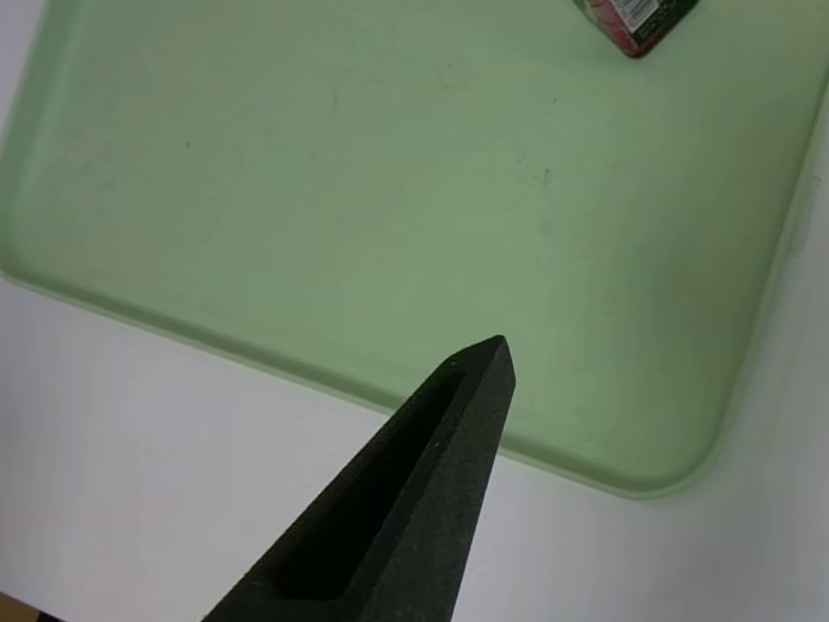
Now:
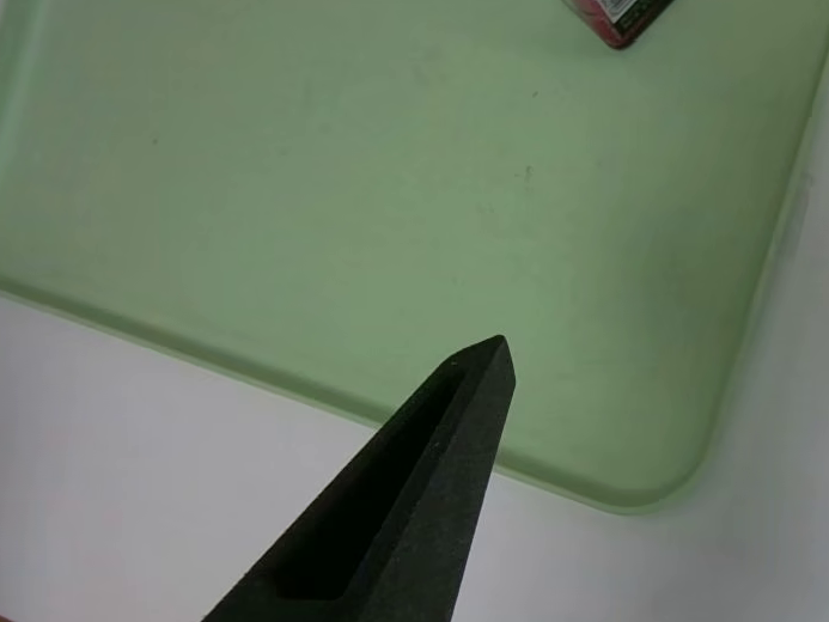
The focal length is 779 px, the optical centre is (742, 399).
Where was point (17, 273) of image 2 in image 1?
[50, 271]
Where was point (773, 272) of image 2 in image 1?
[782, 268]
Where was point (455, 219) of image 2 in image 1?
[476, 219]
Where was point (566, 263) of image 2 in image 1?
[583, 261]
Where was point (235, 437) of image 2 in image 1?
[259, 428]
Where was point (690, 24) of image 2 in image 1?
[703, 35]
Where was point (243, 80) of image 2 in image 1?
[273, 87]
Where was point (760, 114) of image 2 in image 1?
[769, 119]
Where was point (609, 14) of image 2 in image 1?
[628, 25]
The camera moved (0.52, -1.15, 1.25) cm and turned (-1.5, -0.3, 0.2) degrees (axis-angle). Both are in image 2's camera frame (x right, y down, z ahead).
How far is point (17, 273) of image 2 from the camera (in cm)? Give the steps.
In image 1: (50, 271)
Lens distortion: too large to triangulate
Estimated depth ≈ 35.5 cm
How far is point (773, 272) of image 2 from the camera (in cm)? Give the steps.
In image 1: (782, 268)
Lens distortion: small
Without the rotation = (782, 268) rotated by (1.5, 0.3, -0.2) degrees = (786, 247)
Disparity in y = 247 - 272 = -25 px
Pixels from centre = 247 - 399 = -152 px
Depth = (focal length · move down - pixels from centre · move ahead) / disparity = (779 · (-1.15) - (-152) · 1.25) / (-25) = (-895.85 - (-190)) / (-25) = -705.85 / (-25) = 28.2 cm
